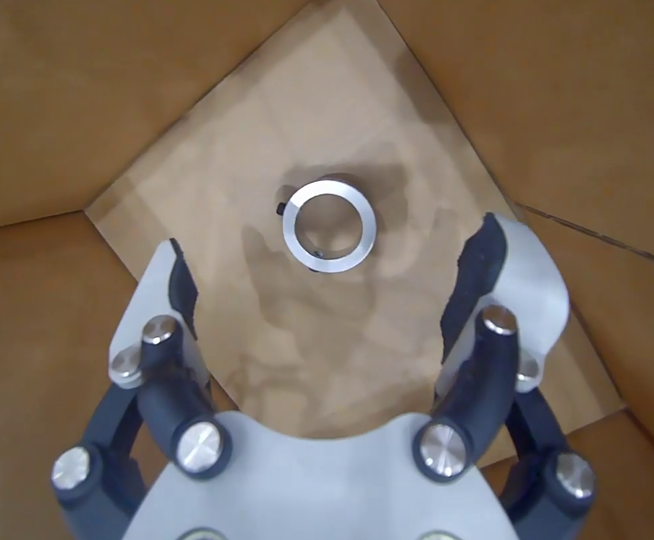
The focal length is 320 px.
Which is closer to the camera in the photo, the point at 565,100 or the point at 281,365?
the point at 565,100

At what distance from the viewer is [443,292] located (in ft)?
0.58

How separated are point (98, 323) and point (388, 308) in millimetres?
161

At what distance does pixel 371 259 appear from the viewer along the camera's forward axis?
178 mm

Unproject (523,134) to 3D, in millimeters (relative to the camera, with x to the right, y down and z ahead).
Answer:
(63, -43, 95)

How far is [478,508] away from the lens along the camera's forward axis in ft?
0.18

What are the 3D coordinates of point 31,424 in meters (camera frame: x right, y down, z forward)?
(-0.124, 0.065, 0.136)

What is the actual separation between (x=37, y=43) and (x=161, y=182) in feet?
0.35

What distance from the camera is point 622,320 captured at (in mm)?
115

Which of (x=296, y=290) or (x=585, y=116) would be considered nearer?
(x=585, y=116)

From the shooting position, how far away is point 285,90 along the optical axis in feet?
0.51

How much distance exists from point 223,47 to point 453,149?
4.67 inches

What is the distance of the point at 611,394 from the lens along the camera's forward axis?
18.3 cm

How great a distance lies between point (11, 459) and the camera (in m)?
0.12

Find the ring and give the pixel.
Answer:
(330, 235)

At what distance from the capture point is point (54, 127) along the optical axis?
117 millimetres

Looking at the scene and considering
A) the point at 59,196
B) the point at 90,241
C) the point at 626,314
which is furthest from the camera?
the point at 90,241

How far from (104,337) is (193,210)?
0.272ft
